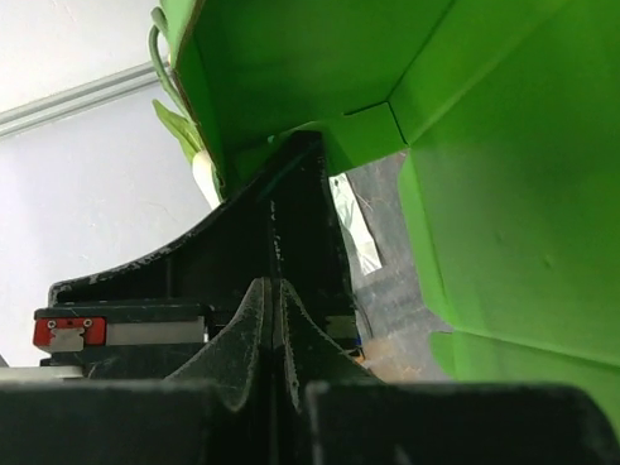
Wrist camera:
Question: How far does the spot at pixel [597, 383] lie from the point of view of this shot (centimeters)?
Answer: About 15.0 centimeters.

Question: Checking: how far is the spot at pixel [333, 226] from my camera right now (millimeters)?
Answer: It's 190 millimeters away.

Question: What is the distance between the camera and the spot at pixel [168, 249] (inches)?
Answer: It's 6.5 inches away.

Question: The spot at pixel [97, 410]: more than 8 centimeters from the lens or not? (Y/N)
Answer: N.

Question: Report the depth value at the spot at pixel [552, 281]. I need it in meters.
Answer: Estimated at 0.156 meters.

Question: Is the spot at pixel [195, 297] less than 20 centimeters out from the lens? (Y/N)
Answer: Y.

